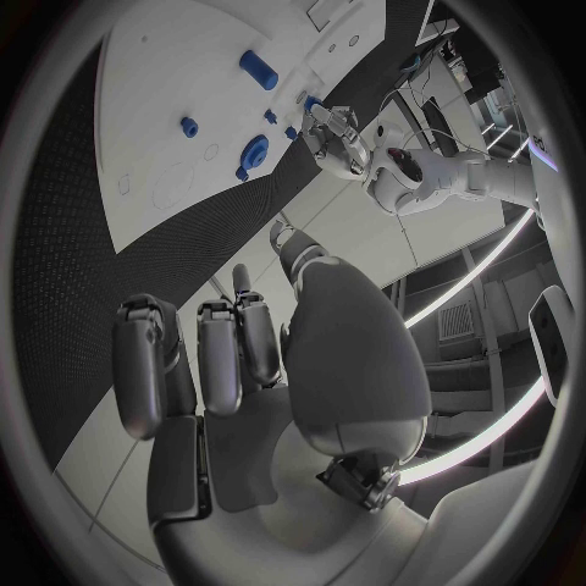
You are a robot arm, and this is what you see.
Tell me how far into the scene point 353,255 sits, measured from the camera.
=> 1570 millimeters
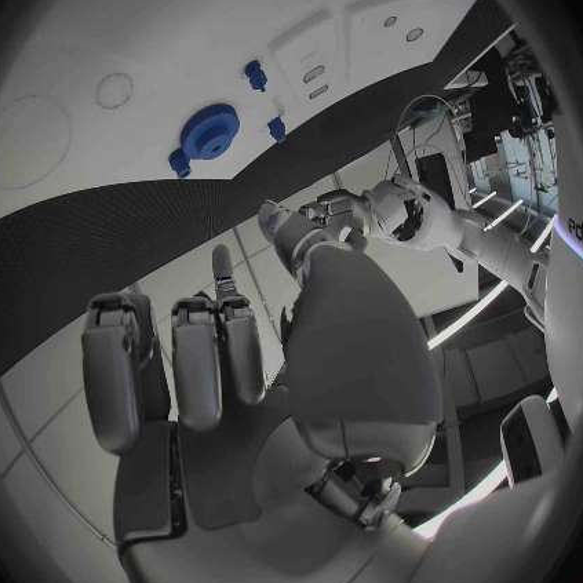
Tell me how far into the scene the gear @ 208,133 sits, measured from the camera.
=> 134 millimeters
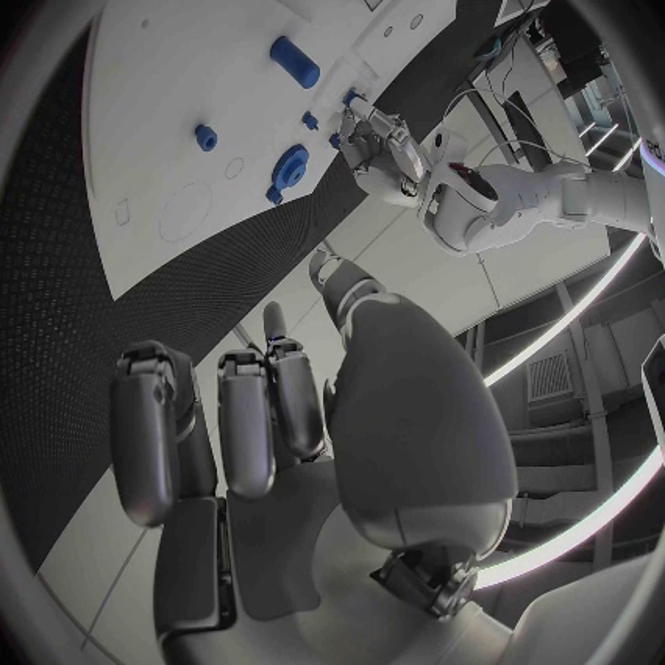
Tell me how far into the scene point 192,253 sits, measured from the camera.
=> 239 millimeters
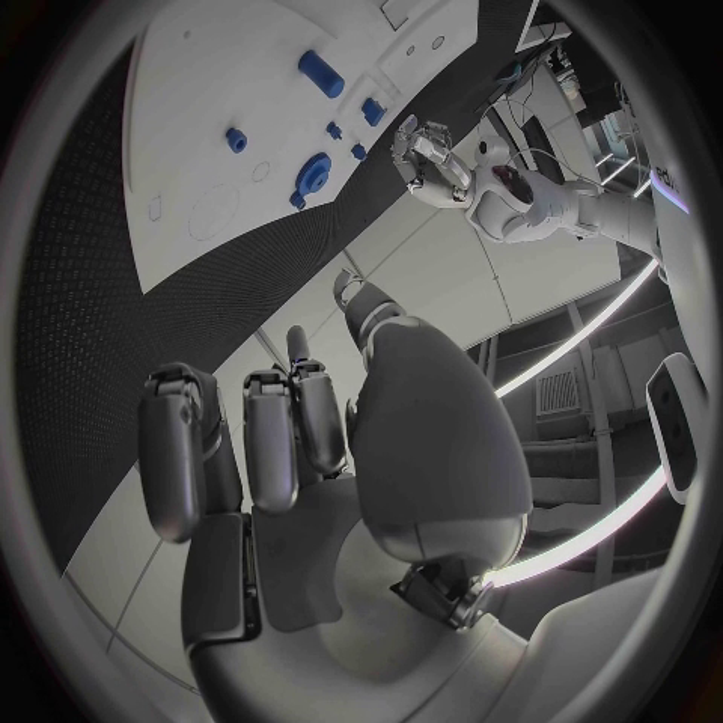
Tell me how far into the scene point 252,309 sits, measured from the camera.
=> 578 millimeters
